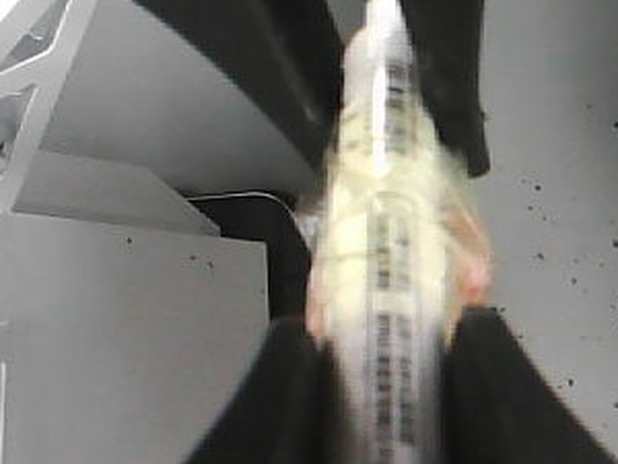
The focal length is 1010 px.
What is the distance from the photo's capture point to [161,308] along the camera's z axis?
736 millimetres

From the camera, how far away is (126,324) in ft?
2.246

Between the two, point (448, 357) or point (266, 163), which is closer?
point (448, 357)

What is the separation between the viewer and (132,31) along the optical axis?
1231 mm

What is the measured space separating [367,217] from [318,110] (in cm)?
2.6

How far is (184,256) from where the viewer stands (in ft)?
2.565

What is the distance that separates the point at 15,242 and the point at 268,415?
52.5cm

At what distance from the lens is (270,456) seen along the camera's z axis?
0.283 ft

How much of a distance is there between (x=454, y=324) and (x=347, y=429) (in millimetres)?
18

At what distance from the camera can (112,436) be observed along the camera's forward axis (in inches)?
25.64

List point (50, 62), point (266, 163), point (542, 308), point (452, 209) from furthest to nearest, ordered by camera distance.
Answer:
point (266, 163)
point (542, 308)
point (50, 62)
point (452, 209)

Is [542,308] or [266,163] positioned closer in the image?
[542,308]

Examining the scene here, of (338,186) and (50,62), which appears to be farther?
(50,62)

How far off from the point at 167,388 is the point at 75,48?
11.46 inches

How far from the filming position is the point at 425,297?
115mm

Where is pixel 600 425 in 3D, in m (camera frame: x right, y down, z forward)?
(0.296, 0.195, 1.036)

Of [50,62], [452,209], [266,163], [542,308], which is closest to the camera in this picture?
[452,209]

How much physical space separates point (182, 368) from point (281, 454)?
26.64 inches

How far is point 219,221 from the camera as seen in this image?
1.047 m

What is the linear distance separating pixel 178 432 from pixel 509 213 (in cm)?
50.9

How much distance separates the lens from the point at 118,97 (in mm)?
1215

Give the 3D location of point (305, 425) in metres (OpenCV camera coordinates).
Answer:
(0.000, 0.017, 0.093)

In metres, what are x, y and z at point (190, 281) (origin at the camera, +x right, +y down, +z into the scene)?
(-0.089, 0.037, 0.787)
